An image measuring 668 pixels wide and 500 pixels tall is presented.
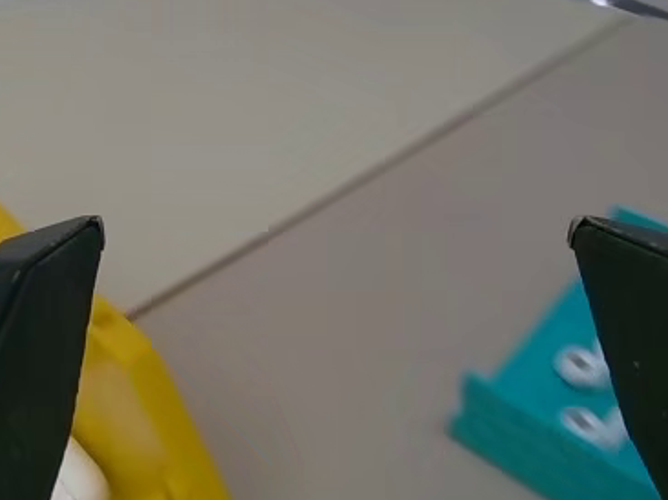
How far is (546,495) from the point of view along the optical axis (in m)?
0.25

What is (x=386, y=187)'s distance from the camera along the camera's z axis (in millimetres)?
410

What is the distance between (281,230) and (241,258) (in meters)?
0.03

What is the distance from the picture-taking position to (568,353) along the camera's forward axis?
298 millimetres

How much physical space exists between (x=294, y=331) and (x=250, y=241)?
65 millimetres

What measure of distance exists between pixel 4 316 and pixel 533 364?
26.2cm

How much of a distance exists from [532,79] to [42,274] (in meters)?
0.53

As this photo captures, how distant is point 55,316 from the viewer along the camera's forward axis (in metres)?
0.08

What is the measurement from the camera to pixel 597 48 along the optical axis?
2.030 feet

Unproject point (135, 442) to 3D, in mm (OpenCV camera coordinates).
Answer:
(-53, 52, 192)

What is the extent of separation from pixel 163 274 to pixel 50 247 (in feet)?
0.82

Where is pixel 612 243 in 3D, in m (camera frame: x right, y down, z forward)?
(0.036, -0.001, 0.097)

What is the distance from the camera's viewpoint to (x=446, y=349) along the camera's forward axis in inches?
12.23

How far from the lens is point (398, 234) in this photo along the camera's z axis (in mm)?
375

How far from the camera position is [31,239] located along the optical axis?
88mm

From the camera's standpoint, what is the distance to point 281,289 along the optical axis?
332mm

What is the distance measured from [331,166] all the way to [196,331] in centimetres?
15.3

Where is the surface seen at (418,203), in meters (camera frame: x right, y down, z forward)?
(0.046, -0.026, 0.401)

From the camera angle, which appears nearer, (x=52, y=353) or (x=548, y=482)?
(x=52, y=353)
